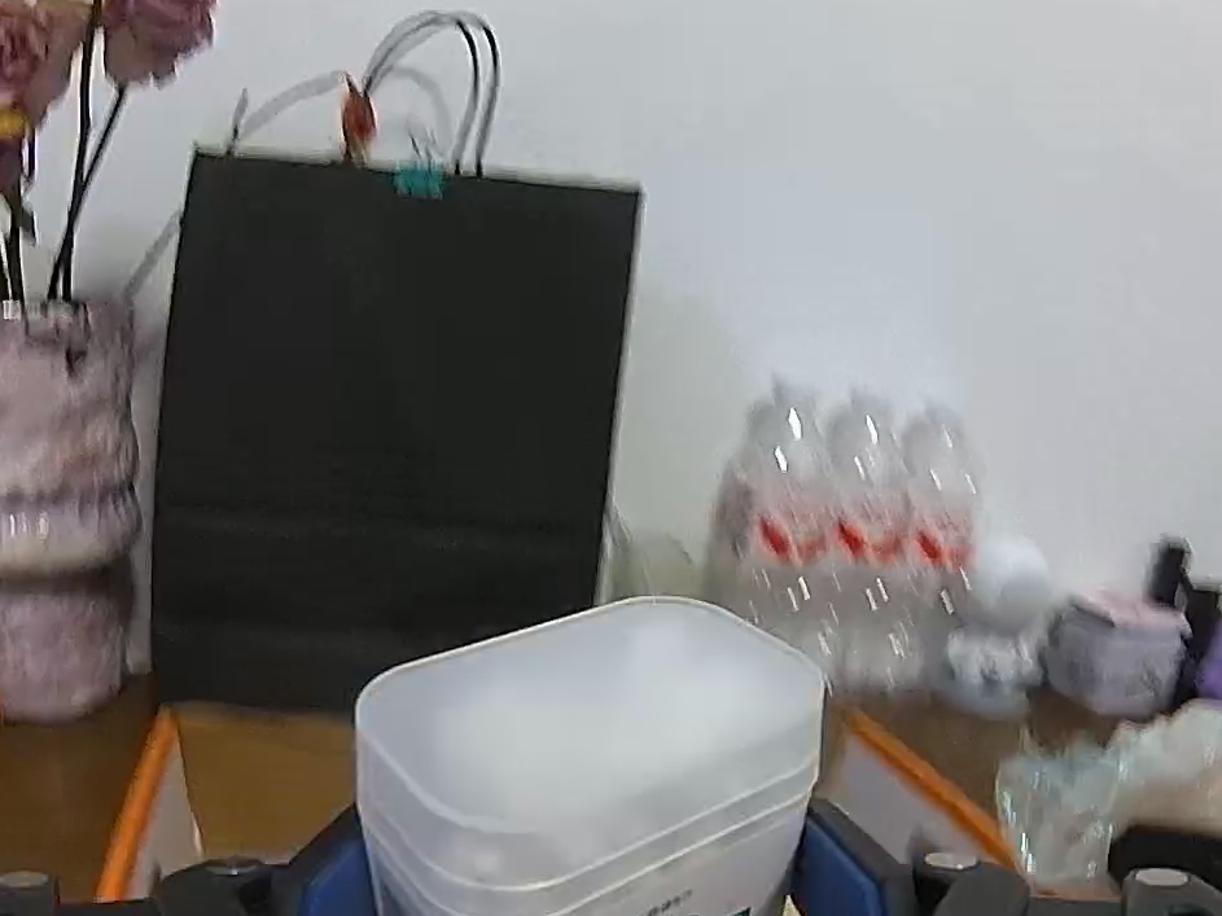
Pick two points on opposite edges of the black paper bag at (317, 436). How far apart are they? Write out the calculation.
Real size ≈ 25.2 cm
Endpoints: (159, 420), (611, 468)
Size in pixels = √((611 - 159)² + (468 - 420)²) = 455 px
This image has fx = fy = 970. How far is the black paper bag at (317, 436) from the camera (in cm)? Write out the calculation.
Distance from the camera = focal length · real size / size in pixels = 970 · 25.2 / 455 = 53.7 cm
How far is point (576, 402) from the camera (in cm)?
52.6
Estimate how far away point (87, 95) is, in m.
0.381
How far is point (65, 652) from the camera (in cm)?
51.0
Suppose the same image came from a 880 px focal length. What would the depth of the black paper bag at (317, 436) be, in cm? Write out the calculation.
Distance from the camera = focal length · real size / size in pixels = 880 · 25.2 / 455 = 48.7 cm
